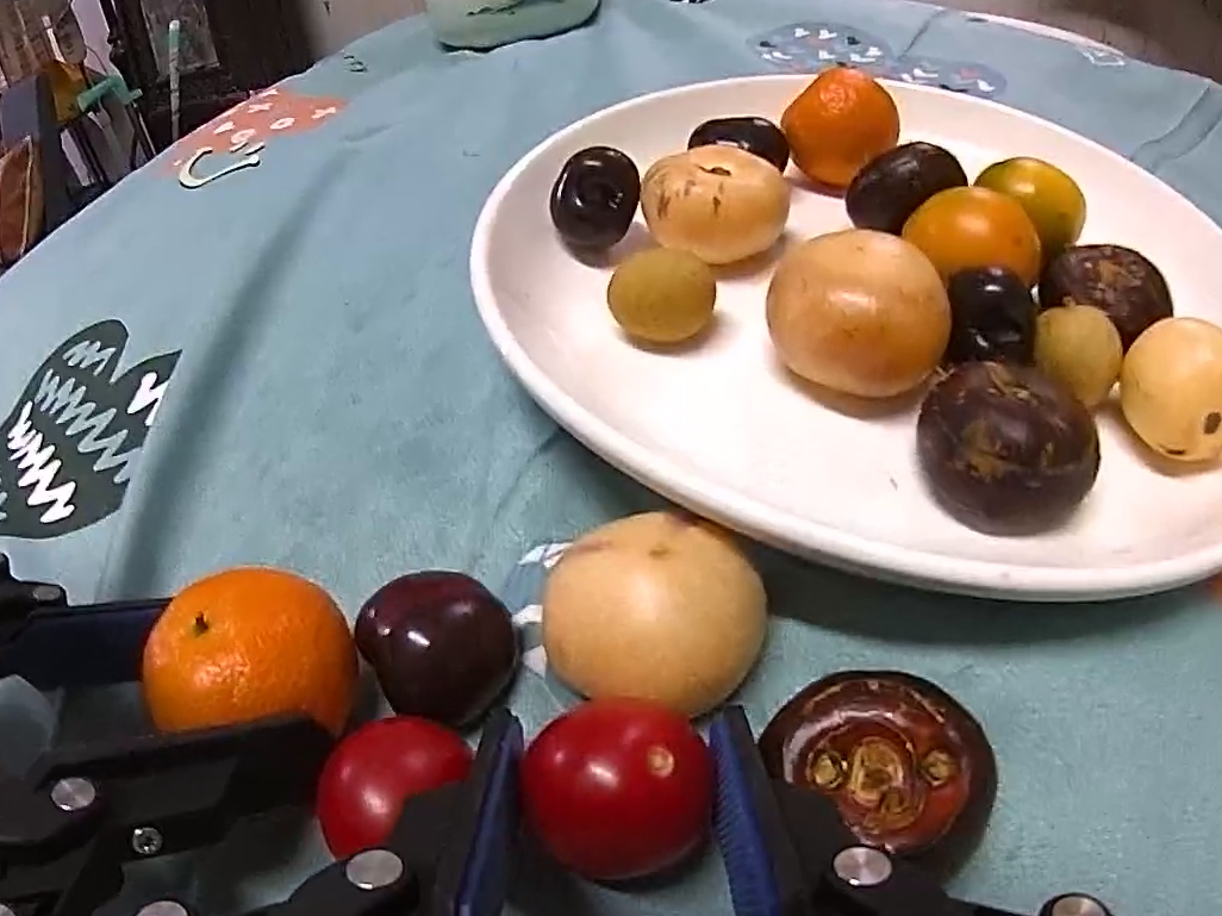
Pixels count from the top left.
Keeping the small dark fruit seen at (1010,447) where it is, which way must the small red tomato seen at (613,779) be moved to reach it, right or left?
right

quick one: does the small dark fruit seen at (1010,447) move right or left to get to the white plate seen at (712,419)?
left

To reach where the small red tomato seen at (613,779) sits, must the white plate seen at (712,419) move closer to the camera or farther from the camera?
closer

When the small red tomato seen at (613,779) is moved to the small dark fruit seen at (1010,447), is the motion up or down in the image?
up

In the camera image, is the white plate seen at (712,419) up or down from the small red tomato seen at (613,779)?
up

Is the small red tomato seen at (613,779) narrow enough for gripper fingers that max out at 7.3 cm?
yep

